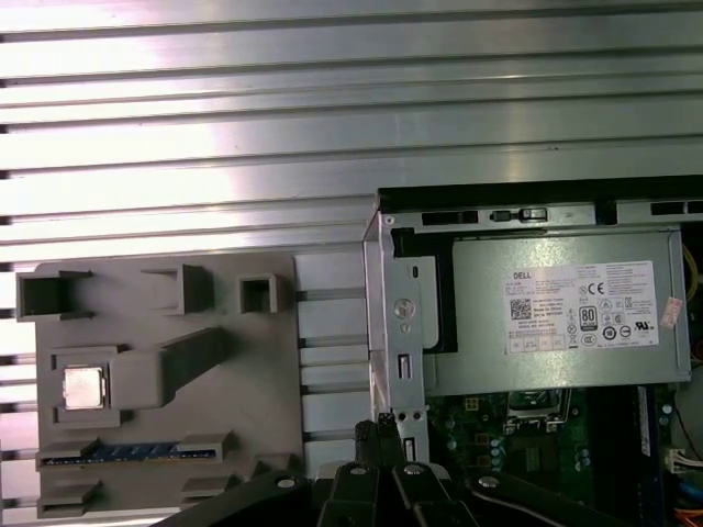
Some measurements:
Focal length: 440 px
> Guess how far the point at (270, 396) is from the lens. Report lengths in centimeters.
36.5 cm
> Guess how far the point at (136, 459) is from the lens. Report lengths in centimeters.
33.4 cm
> Guess how far the point at (286, 326) is from the lens. Report lengths in centimeters.
36.8 cm
> Guess how far the point at (29, 368) is from the lens. Report lengths in centimeters.
36.8 cm
